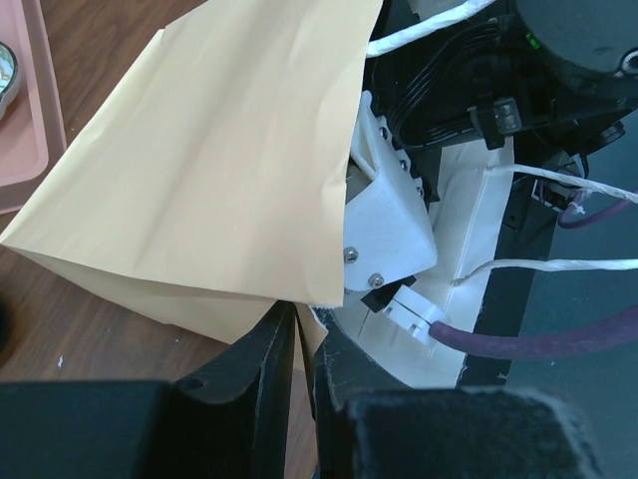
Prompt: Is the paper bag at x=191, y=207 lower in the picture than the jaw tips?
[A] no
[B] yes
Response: [A] no

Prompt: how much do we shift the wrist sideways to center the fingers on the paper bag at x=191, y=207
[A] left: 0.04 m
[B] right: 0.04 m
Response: [A] left: 0.04 m

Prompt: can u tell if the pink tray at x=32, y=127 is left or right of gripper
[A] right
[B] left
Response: [B] left

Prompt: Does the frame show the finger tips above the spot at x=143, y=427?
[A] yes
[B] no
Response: [A] yes

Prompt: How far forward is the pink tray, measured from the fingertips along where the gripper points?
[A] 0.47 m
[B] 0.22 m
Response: [B] 0.22 m

